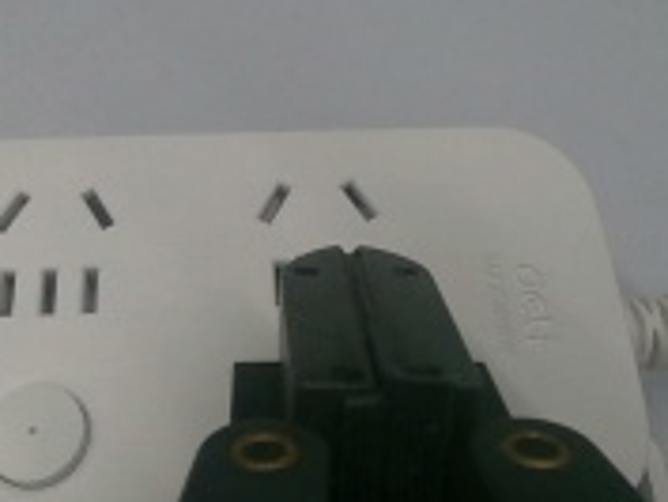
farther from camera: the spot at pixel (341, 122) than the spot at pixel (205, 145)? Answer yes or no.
Yes

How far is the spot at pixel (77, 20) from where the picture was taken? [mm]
The spot at pixel (77, 20) is at a depth of 185 mm.

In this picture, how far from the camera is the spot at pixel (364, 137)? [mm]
From the viewpoint of this photo, the spot at pixel (364, 137) is 139 mm away.

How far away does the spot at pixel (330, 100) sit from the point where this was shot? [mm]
The range from the camera to the spot at pixel (330, 100) is 181 mm.

